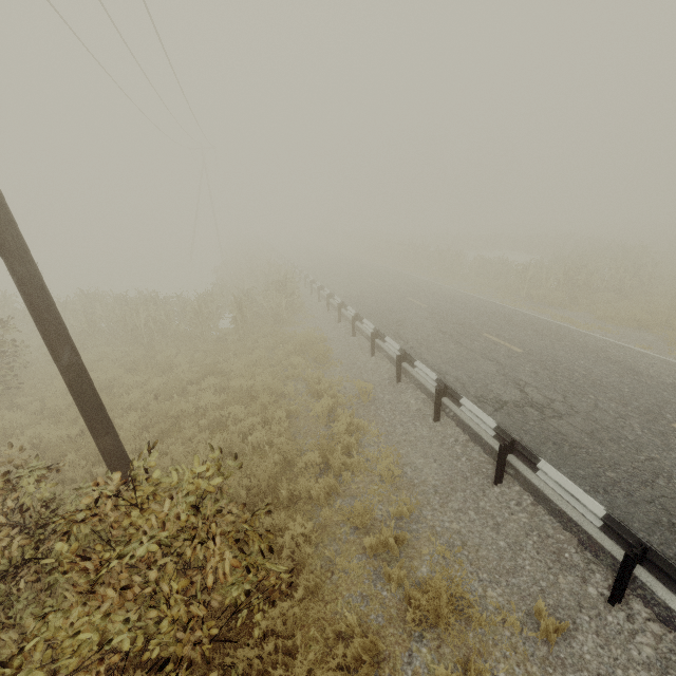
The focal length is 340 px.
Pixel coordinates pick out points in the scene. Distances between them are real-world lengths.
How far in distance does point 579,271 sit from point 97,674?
68.7 ft

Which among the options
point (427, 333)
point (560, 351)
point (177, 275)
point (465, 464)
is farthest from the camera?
point (177, 275)

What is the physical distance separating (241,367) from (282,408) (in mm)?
2718

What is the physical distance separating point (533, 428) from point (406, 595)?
4530mm

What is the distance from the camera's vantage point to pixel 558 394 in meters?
8.17

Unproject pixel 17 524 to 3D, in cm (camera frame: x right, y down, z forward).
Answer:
(-355, 207, 375)

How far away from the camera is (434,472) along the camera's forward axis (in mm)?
6344

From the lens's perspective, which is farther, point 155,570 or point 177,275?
point 177,275

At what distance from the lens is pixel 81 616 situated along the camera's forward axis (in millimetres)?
3023

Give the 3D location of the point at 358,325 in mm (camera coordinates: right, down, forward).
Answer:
(861, -508, 14133)

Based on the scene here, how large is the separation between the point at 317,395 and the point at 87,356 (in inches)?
344

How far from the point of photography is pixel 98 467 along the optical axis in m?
6.85

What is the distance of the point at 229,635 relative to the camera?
3900 mm

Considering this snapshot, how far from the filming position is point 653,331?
12273mm

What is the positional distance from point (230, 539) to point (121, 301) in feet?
48.2

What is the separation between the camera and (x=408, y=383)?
950 cm

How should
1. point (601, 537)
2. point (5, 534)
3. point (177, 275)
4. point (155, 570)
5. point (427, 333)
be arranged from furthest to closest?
point (177, 275), point (427, 333), point (601, 537), point (5, 534), point (155, 570)

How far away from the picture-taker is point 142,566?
2.67 m

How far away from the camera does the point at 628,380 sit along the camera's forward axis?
8.63 metres

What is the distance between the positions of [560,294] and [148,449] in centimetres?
1759

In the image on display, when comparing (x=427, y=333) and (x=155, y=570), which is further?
(x=427, y=333)
